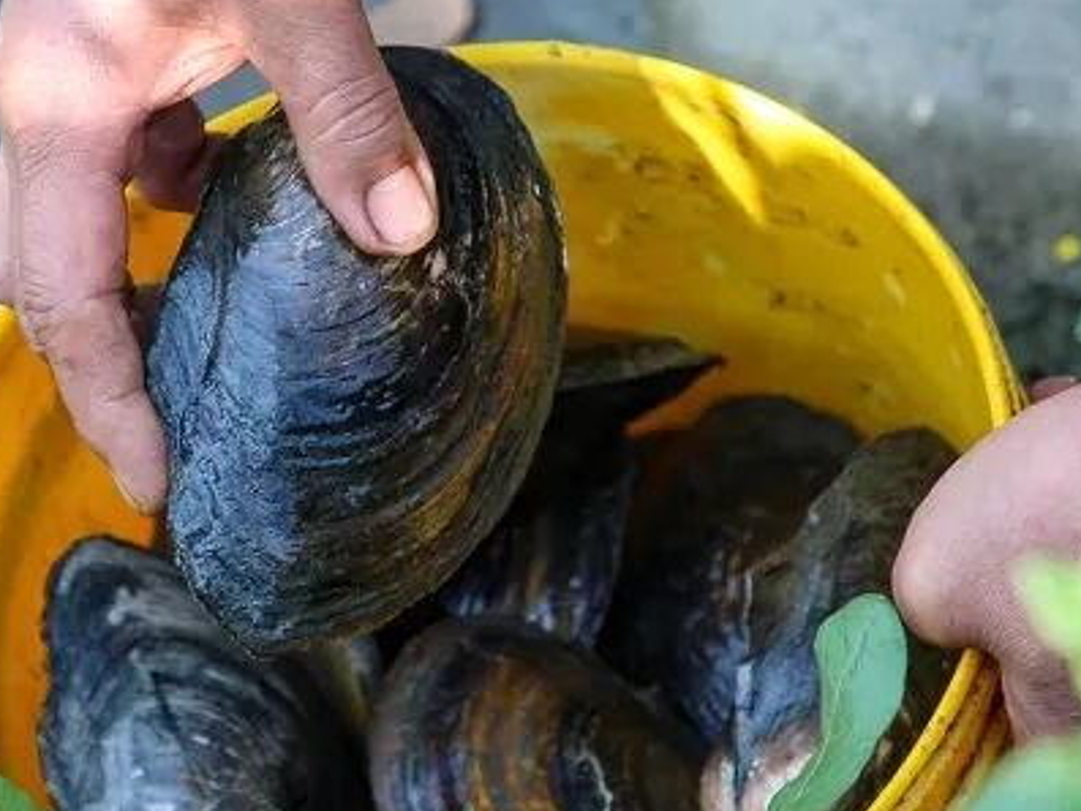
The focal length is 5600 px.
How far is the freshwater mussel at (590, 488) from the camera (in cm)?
136.6
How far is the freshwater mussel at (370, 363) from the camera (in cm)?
125.7
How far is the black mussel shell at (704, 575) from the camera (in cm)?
137.3
